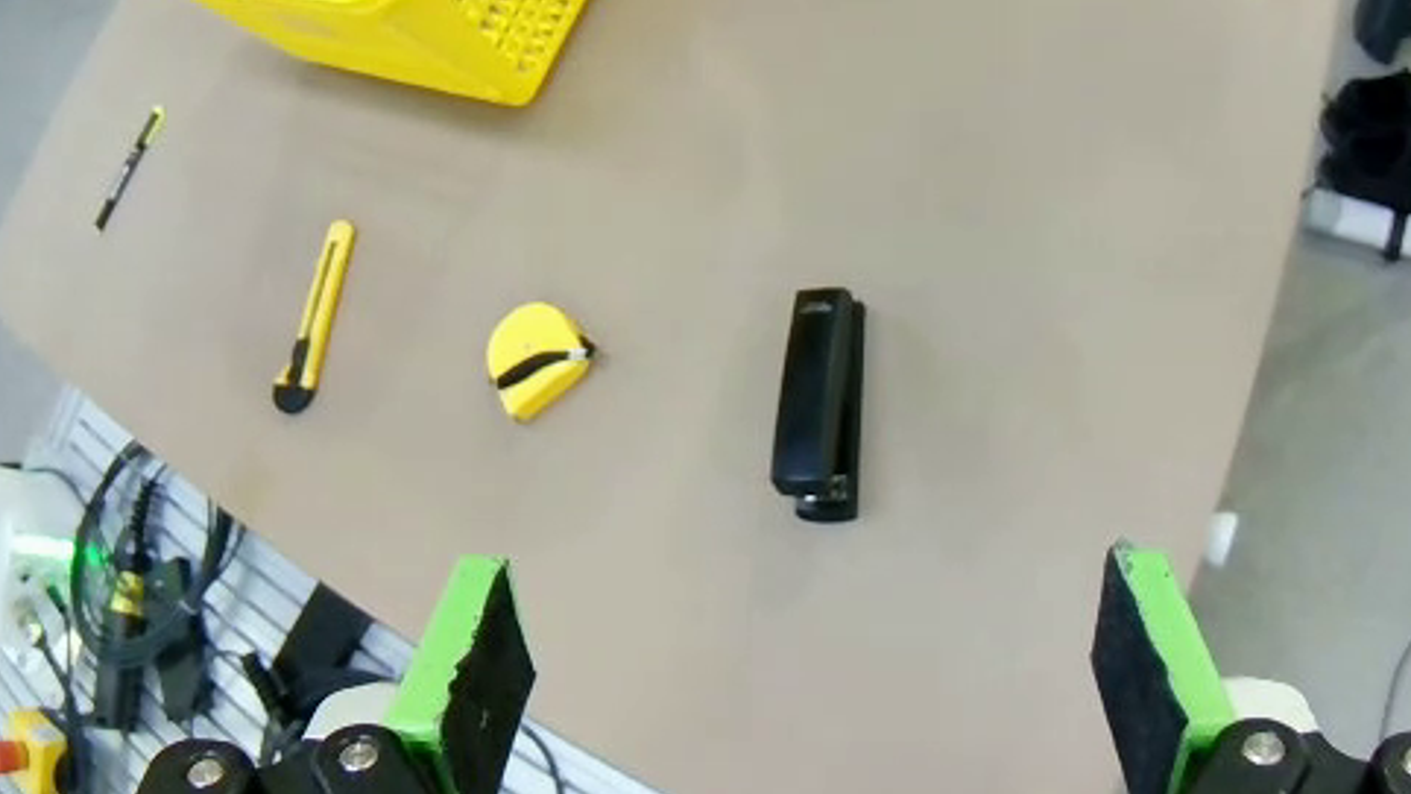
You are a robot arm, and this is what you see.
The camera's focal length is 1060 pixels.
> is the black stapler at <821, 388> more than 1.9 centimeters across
Yes
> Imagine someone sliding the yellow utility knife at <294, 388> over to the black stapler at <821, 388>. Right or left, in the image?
right
